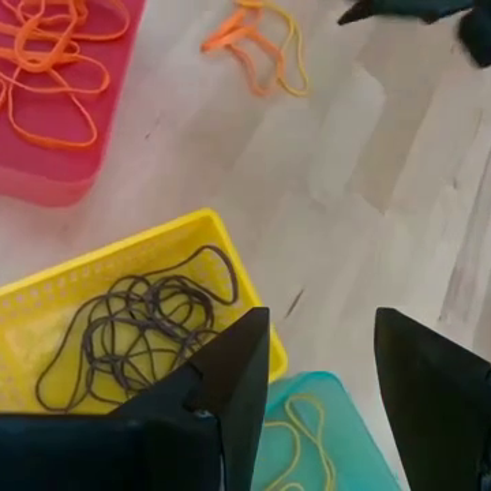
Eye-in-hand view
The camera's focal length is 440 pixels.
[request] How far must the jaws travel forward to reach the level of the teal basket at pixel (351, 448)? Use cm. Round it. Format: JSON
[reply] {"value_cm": 14}
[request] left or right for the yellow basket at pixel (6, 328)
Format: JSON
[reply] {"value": "left"}
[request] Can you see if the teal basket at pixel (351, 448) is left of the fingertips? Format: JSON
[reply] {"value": false}
